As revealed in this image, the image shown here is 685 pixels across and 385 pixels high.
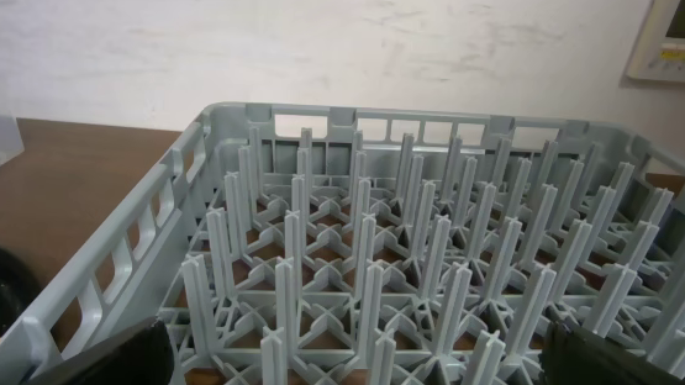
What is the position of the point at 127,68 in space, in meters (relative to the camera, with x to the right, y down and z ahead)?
(-0.319, -0.184, 0.604)

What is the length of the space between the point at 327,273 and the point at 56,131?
52.5cm

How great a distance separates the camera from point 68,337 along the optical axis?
29.4 cm

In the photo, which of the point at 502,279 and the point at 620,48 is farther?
the point at 620,48

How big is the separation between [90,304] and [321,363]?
15.0 centimetres

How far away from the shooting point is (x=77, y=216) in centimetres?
42.8

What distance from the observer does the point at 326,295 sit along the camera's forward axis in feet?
1.042

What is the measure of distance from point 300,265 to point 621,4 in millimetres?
494

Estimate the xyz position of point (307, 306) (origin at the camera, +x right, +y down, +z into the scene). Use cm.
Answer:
(-2.7, 8.9, 31.3)

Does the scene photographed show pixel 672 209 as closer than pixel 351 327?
No

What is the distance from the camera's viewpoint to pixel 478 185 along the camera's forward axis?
1.488ft

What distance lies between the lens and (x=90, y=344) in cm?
24.1

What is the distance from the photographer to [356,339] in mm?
290

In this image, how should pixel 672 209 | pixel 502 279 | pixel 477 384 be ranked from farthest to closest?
1. pixel 672 209
2. pixel 502 279
3. pixel 477 384

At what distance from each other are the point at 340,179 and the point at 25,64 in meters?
0.522

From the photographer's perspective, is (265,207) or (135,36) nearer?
(265,207)

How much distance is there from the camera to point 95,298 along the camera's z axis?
0.244 meters

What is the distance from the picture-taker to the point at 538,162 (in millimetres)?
459

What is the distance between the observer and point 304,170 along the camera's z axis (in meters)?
0.457

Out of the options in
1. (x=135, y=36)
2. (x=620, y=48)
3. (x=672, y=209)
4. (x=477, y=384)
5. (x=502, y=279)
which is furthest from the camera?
(x=135, y=36)

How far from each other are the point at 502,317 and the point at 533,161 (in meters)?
0.224

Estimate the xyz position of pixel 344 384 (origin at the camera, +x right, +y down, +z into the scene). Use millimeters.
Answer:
(2, 129, 269)

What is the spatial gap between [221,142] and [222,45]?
20.7 cm
